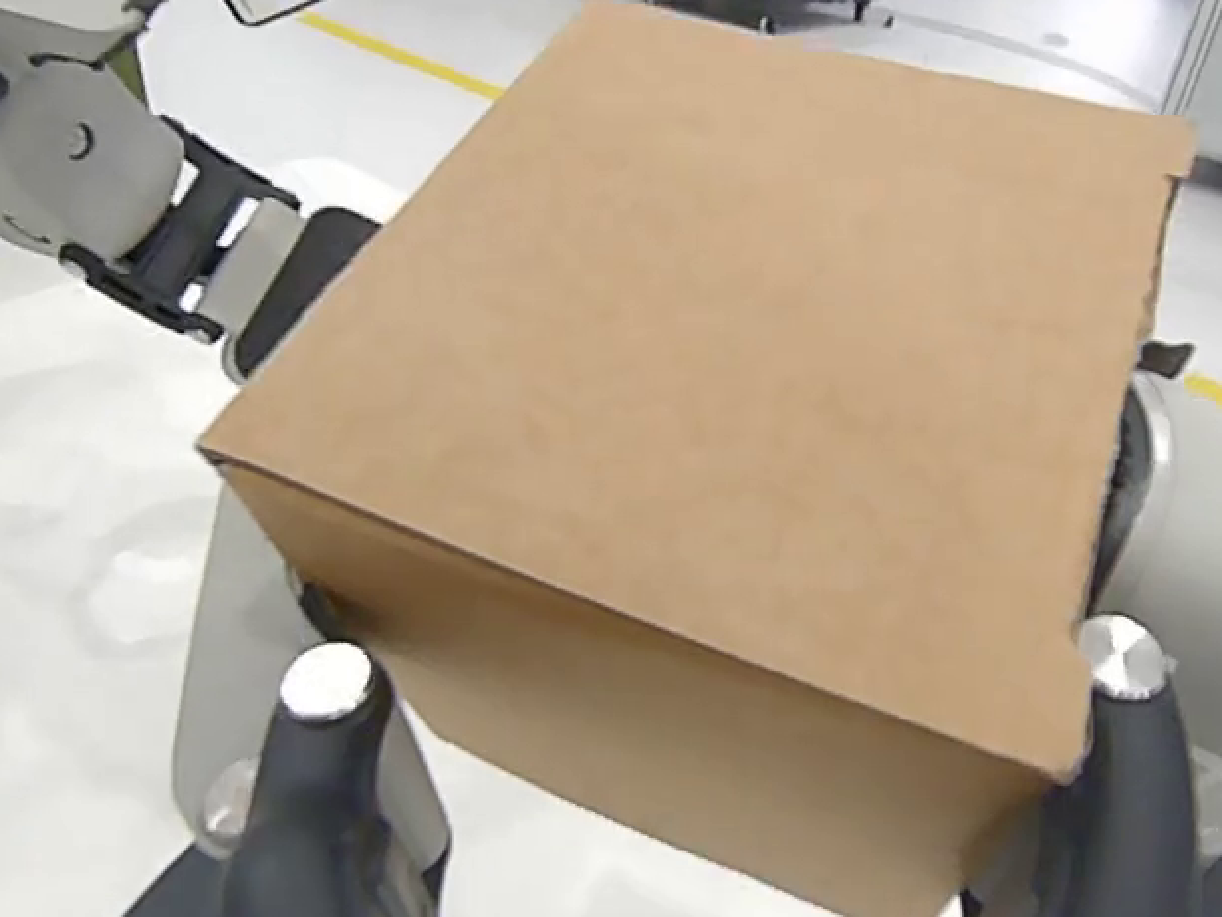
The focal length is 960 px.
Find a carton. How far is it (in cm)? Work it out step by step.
Position in the image: (715, 372)
Endpoints: (269, 363), (1095, 541)
Apparent size = sqrt((1095 - 269)**2 + (541 - 363)**2) = 845 px
Actual size ~ 7.5 cm
Depth = focal length * actual size / apparent size = 960 * 7.5 / 845 = 8.5 cm
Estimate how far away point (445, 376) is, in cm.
8.8
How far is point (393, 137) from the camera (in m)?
2.53
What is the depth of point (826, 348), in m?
0.09
